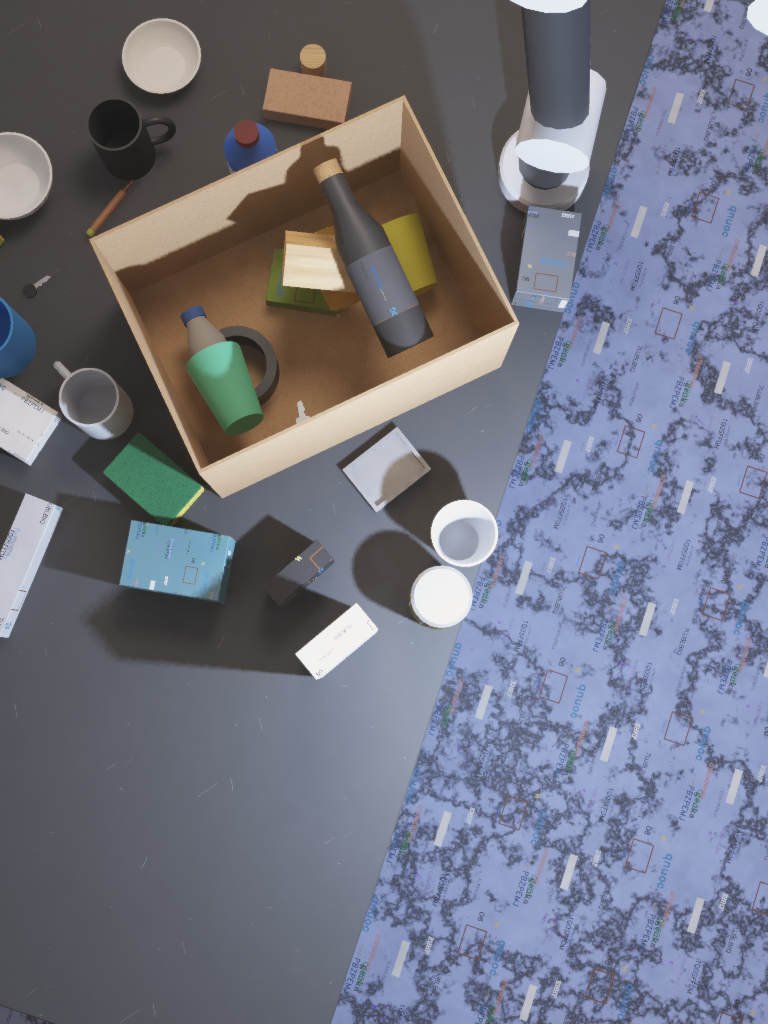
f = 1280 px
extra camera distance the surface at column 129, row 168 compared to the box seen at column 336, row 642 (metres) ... 0.2
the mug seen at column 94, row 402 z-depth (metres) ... 1.7
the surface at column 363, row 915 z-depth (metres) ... 1.6
